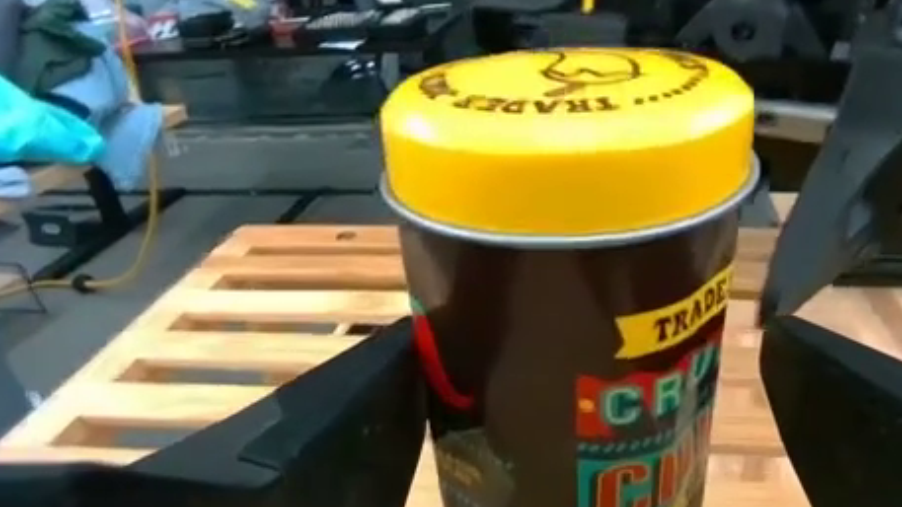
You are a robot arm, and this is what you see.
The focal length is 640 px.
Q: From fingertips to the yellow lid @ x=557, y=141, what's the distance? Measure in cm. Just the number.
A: 5.3
